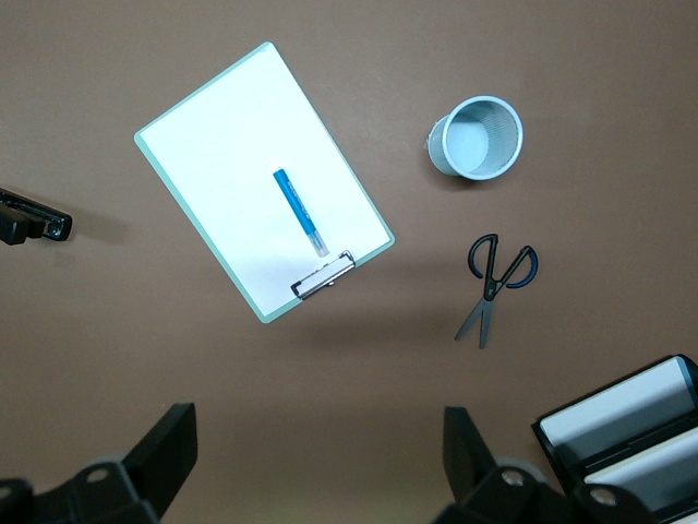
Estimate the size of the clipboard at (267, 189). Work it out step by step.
True size ~ 31.0 cm
Edges: (200, 88), (331, 284)
Size in pixels = sqrt((331 - 200)**2 + (284 - 88)**2) = 236 px
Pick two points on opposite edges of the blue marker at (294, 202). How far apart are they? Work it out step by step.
True size ~ 13.0 cm
Edges: (277, 170), (324, 256)
Size in pixels = sqrt((324 - 277)**2 + (256 - 170)**2) = 98 px
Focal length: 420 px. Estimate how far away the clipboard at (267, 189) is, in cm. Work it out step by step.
Depth = focal length * true size / size in pixels = 420 * 31.0 / 236 = 55.2 cm
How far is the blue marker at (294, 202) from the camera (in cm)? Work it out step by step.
Depth = focal length * true size / size in pixels = 420 * 13.0 / 98 = 55.7 cm
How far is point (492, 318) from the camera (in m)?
0.60
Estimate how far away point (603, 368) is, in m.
0.61
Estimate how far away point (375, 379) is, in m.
0.62
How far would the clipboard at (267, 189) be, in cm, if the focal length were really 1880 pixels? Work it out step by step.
Depth = focal length * true size / size in pixels = 1880 * 31.0 / 236 = 246.9 cm
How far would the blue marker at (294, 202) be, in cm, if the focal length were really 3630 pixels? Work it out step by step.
Depth = focal length * true size / size in pixels = 3630 * 13.0 / 98 = 481.5 cm
